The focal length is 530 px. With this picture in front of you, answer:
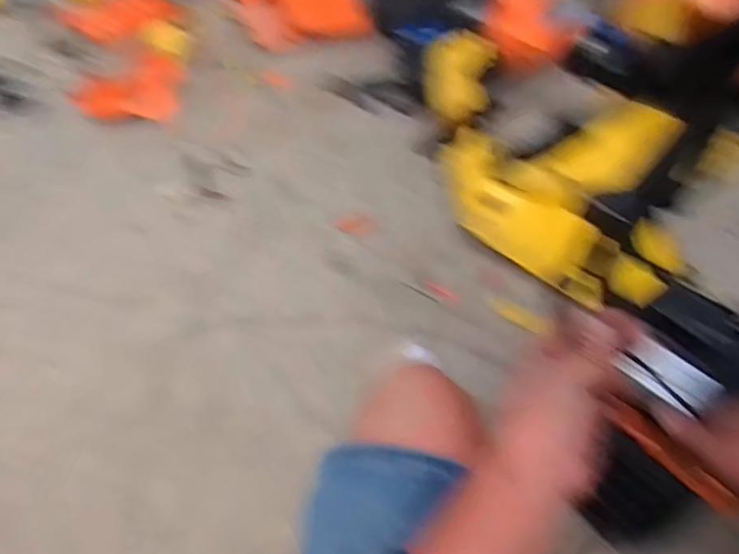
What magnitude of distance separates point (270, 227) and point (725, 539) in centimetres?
95.8

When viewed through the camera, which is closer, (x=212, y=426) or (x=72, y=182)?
(x=212, y=426)

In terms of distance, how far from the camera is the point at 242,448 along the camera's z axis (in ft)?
3.004

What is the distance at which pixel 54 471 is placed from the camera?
87.8 centimetres

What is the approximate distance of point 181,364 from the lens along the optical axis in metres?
1.018

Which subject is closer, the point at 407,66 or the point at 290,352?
the point at 290,352

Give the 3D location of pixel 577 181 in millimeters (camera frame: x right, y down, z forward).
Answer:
(430, -201, 1194)

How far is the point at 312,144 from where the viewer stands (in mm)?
1345

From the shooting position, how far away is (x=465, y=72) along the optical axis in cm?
141.4

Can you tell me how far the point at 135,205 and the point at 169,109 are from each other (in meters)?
0.334

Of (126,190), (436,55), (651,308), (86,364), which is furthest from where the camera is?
(436,55)

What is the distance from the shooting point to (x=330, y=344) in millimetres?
1042

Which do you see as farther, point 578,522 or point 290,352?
point 290,352

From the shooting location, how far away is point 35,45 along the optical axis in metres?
1.607

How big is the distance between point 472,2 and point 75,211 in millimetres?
1342

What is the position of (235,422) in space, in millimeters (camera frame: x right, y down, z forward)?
(-247, 267, 948)

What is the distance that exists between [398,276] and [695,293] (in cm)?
49.4

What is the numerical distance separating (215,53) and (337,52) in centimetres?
37.1

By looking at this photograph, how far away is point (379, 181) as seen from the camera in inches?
49.89

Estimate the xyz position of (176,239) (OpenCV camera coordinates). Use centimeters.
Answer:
(-44.7, -8.6, 117.5)

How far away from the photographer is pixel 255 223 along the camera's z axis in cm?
120.8

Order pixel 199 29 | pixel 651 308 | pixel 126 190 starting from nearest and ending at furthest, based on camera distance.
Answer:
pixel 651 308 < pixel 126 190 < pixel 199 29

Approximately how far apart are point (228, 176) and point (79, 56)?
0.758m
